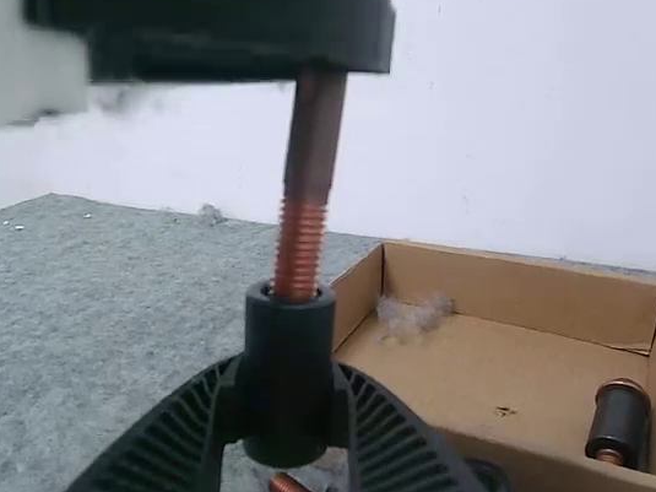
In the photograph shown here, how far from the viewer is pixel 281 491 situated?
0.205m

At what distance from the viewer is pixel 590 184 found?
0.399m

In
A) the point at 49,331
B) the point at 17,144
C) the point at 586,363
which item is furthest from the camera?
the point at 17,144

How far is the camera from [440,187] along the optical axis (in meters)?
0.451

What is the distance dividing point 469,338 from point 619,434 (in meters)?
0.106

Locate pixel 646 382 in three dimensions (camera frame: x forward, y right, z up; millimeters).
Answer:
(272, 156, -67)

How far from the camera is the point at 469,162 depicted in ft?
1.423

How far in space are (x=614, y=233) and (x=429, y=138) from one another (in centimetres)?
15.2

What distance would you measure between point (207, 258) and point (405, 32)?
0.784ft

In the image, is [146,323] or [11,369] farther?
[146,323]

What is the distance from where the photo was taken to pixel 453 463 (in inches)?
3.35

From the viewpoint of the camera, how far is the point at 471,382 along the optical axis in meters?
0.276

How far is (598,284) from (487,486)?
15.6 centimetres

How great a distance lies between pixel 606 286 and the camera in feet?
0.956

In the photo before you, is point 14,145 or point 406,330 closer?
point 406,330

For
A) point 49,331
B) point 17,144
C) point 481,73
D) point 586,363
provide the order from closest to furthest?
point 586,363 < point 49,331 < point 481,73 < point 17,144

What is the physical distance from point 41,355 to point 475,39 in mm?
355

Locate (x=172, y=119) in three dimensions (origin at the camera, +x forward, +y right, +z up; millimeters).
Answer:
(563, -158, 128)

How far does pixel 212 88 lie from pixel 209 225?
0.431ft

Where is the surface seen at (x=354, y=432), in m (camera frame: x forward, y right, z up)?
(0.096, 0.005, -0.032)

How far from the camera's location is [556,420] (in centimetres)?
25.0

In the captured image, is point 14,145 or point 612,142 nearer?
point 612,142

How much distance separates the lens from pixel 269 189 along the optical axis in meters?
0.536
